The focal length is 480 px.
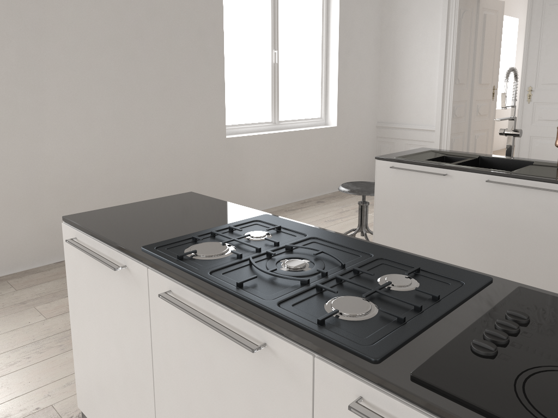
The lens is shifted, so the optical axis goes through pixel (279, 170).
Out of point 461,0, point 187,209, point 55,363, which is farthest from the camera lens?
point 461,0

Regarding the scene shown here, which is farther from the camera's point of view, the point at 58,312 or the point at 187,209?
the point at 58,312

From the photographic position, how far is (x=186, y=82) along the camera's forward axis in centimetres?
436

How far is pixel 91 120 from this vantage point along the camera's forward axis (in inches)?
150

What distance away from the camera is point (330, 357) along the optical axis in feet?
2.93

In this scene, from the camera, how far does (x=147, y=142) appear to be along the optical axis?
417 centimetres

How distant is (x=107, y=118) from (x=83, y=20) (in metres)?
0.76

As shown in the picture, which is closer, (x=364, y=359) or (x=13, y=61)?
(x=364, y=359)

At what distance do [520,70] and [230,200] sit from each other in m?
7.88

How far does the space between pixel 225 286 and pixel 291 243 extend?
35 cm

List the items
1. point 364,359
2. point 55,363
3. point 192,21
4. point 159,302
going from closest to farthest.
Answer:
1. point 364,359
2. point 159,302
3. point 55,363
4. point 192,21

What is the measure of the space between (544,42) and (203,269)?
5.63m

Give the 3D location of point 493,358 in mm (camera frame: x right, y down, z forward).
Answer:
(384, 336, 860)

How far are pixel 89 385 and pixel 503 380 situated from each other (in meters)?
1.54

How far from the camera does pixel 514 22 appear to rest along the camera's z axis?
966 cm

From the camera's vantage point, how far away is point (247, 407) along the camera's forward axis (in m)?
1.09

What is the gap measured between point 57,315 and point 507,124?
939 cm

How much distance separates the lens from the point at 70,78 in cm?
364

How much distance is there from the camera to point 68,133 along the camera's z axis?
3689 millimetres

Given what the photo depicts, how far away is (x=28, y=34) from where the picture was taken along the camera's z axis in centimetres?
340

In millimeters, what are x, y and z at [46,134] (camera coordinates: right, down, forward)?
(-1725, -270, 3576)

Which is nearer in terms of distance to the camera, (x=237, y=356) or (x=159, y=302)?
(x=237, y=356)

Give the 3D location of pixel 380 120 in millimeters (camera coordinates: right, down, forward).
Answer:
(1378, -689, 6568)
